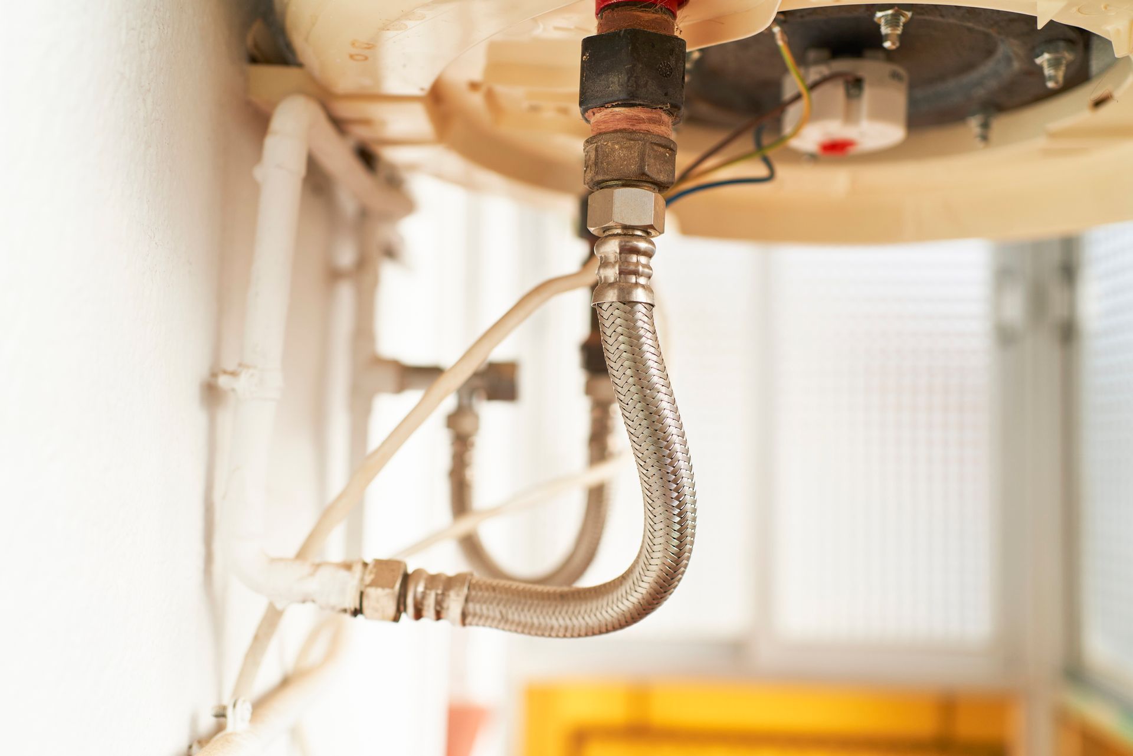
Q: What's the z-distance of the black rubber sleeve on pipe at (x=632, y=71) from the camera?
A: 36.6 centimetres.
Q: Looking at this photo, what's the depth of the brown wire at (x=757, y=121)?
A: 47.1 centimetres.
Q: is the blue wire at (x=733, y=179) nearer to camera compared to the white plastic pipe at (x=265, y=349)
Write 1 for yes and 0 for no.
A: 0
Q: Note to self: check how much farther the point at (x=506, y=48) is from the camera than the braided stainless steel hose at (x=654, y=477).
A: 6.0 centimetres.
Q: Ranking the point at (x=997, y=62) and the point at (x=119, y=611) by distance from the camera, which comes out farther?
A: The point at (x=997, y=62).
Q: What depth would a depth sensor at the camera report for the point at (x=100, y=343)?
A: 33.9 centimetres.
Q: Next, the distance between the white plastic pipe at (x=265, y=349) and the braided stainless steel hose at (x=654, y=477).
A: 13.4 centimetres.
